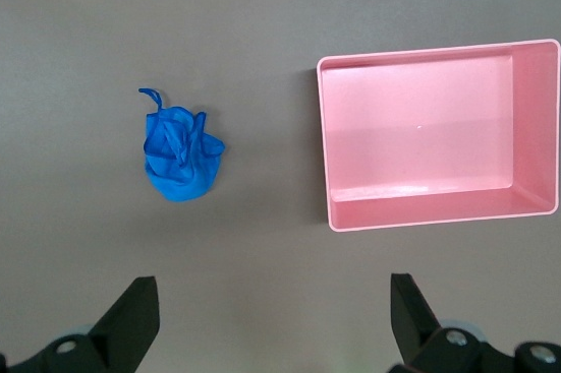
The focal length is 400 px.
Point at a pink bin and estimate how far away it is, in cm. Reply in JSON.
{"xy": [439, 134], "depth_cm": 62.3}
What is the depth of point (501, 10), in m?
0.59
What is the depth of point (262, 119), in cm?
62.5
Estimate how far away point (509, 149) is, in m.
0.63
